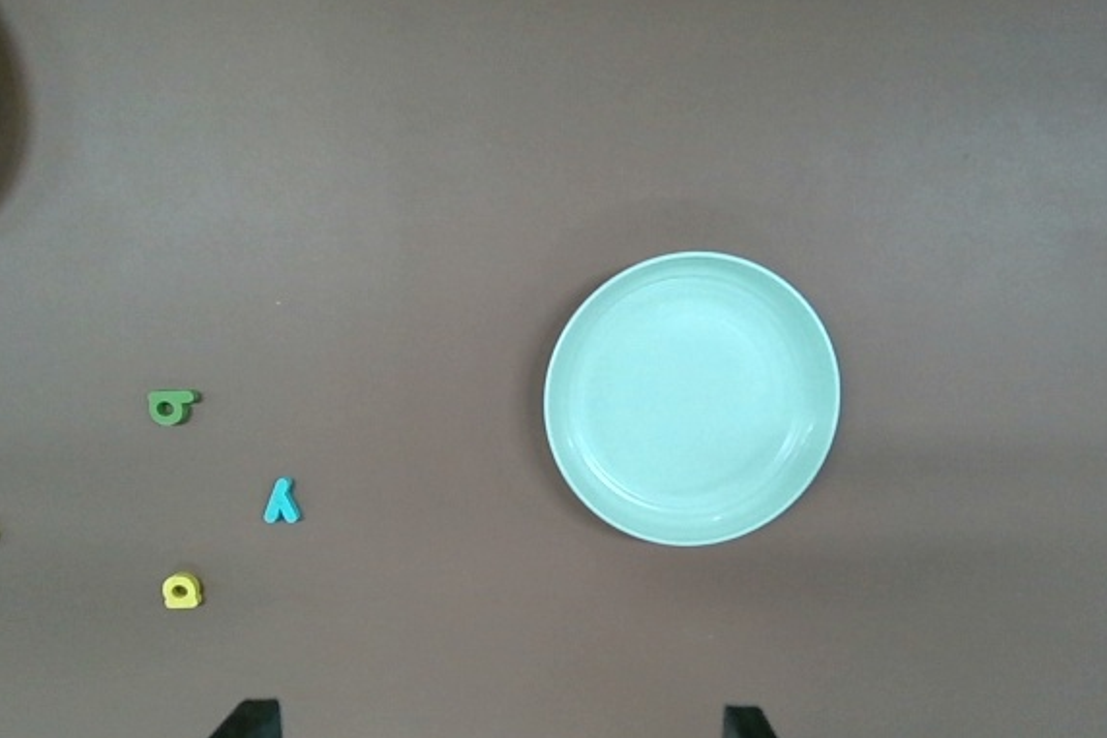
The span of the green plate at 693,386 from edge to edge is 20 centimeters.
